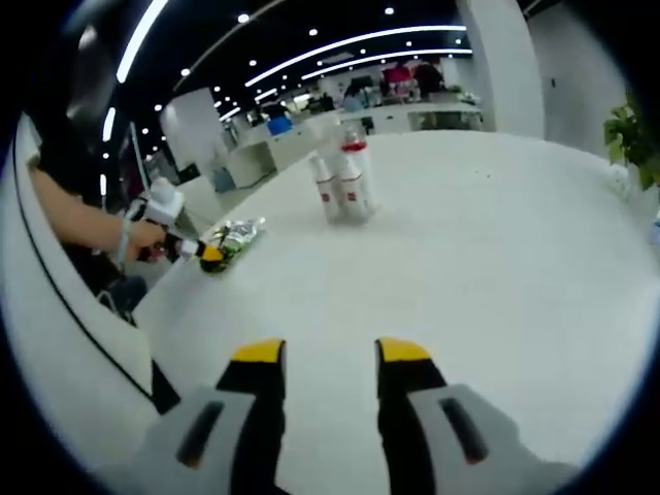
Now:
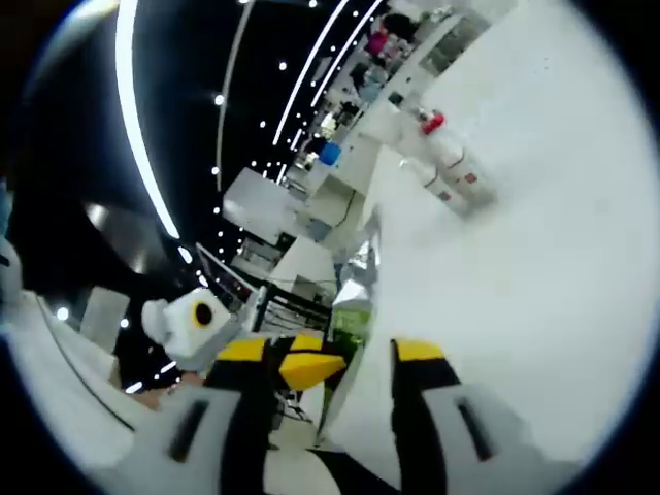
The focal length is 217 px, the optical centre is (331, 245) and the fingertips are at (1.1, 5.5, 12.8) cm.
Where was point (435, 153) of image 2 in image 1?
[339, 165]
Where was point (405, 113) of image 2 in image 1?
[341, 129]
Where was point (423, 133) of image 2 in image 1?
[341, 148]
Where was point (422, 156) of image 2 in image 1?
[329, 161]
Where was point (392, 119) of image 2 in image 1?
[330, 126]
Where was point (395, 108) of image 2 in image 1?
[338, 121]
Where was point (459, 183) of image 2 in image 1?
[343, 195]
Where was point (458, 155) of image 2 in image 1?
[354, 175]
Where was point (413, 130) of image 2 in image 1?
[337, 142]
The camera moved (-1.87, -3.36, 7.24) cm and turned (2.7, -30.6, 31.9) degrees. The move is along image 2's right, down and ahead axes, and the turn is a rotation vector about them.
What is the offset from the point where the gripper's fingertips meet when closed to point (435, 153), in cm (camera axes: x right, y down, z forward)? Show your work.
Match in image 1: (339, 165)
Lens distortion: too large to triangulate
Depth by eye ≈ 22.6 cm
Right of the camera ≈ 12.8 cm
Down from the camera ≈ -11.3 cm
Offset = (right, down, depth) − fingertips = (12.8, -11.3, 22.6) − (1.1, 5.5, 12.8) = (11.7, -16.8, 9.8) cm
Is that point where the fingertips would close? no
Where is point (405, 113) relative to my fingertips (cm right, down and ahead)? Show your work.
Match in image 1: (341, 129)
Lens distortion: too large to triangulate
Depth by eye ≈ 22.1 cm
Right of the camera ≈ 9.2 cm
Down from the camera ≈ -16.2 cm
Offset = (right, down, depth) − fingertips = (9.2, -16.2, 22.1) − (1.1, 5.5, 12.8) = (8.1, -21.7, 9.3) cm
Is that point where the fingertips would close? no
